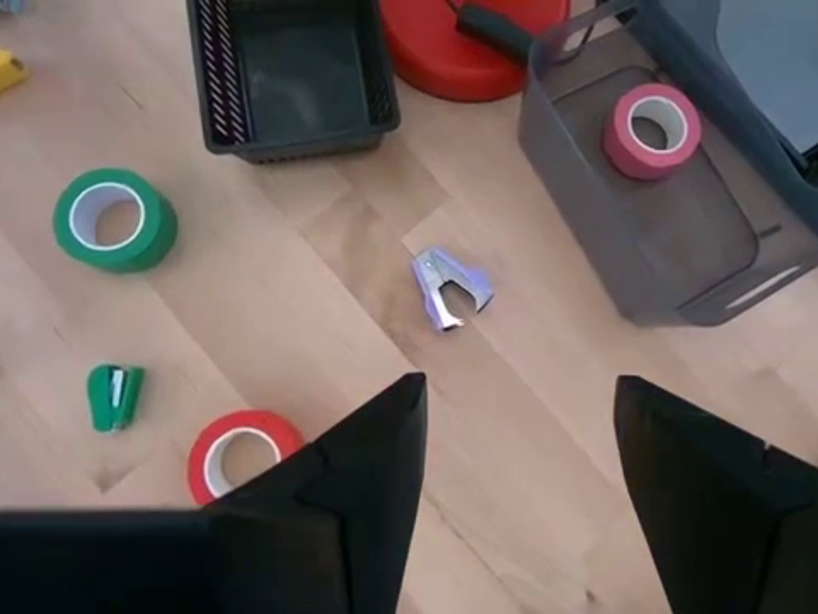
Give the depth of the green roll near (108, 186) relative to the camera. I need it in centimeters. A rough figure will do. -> About 33 cm.
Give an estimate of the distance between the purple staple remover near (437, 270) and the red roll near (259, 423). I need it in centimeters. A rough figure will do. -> About 14 cm.
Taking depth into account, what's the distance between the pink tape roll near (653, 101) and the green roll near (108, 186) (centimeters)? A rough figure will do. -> About 36 cm.
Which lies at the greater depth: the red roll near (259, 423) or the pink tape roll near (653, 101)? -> The pink tape roll.
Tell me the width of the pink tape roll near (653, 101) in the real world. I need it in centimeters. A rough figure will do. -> About 7 cm.
